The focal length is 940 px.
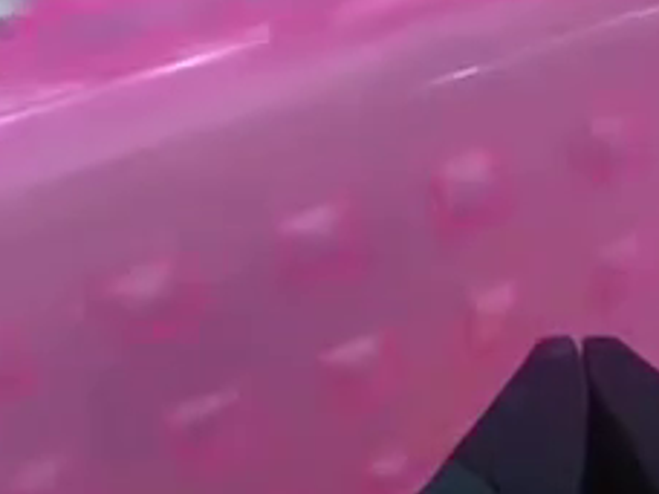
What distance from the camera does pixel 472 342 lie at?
10.9 cm

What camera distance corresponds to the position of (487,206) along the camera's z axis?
102 mm

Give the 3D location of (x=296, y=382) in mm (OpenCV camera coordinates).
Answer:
(-3, 15, 104)

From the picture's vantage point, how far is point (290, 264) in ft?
0.325

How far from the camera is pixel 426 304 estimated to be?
0.344ft

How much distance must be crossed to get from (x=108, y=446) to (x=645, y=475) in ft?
0.182

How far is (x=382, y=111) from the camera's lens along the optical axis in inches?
3.77

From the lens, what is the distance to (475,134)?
0.323 ft

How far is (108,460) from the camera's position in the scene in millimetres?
102

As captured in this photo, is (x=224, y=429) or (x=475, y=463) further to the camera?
(x=224, y=429)

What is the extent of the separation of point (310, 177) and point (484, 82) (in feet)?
0.067

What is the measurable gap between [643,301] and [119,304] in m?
0.061

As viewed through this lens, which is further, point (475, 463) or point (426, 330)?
point (426, 330)

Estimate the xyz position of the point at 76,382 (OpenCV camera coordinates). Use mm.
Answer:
(-24, 13, 98)

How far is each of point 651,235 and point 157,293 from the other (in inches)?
2.24

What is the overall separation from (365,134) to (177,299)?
0.082 ft

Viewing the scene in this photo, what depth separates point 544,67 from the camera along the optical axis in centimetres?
9.7

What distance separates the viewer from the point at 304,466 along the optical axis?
10.8cm

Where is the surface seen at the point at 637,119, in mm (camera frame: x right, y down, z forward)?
(35, -14, 102)

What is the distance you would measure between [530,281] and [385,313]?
0.058ft

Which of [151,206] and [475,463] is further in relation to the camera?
[151,206]
